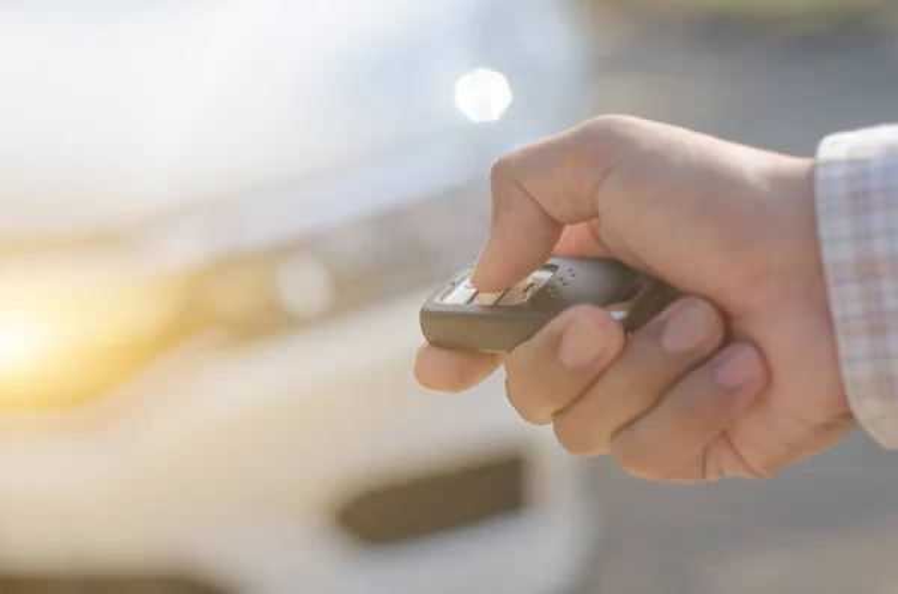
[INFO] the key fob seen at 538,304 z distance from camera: 17.8in
